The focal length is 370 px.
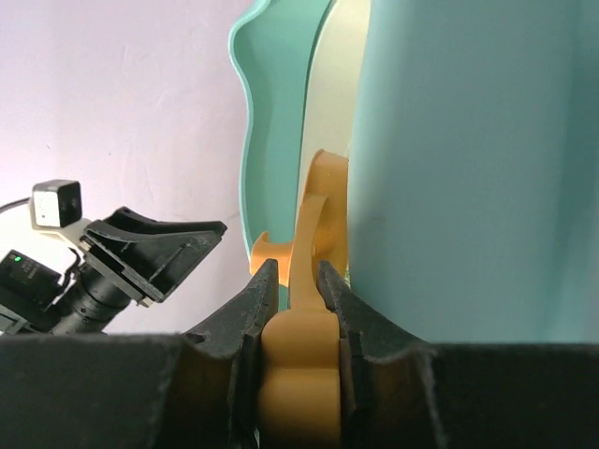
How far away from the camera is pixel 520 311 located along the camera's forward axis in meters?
0.125

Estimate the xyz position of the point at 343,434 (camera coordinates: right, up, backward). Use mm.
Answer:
(7, -37, -64)

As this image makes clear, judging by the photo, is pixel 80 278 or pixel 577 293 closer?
pixel 577 293

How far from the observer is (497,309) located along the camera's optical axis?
0.123 metres

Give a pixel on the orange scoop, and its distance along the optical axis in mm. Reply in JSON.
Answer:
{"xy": [298, 374], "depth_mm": 72}

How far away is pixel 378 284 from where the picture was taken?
118mm

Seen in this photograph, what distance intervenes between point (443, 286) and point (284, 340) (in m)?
0.066

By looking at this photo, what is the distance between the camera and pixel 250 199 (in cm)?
37.6

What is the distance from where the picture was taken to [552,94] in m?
0.121

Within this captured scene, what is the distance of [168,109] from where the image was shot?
67.3cm

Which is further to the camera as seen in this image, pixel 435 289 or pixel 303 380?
pixel 435 289

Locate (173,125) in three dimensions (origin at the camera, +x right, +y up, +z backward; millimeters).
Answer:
(-242, 185, -683)

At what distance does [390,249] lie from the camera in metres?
0.117

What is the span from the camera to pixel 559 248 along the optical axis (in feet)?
0.412

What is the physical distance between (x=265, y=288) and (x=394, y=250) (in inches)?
1.68

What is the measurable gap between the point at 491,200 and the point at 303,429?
0.094 m

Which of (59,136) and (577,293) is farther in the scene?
(59,136)

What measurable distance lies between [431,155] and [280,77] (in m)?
0.294
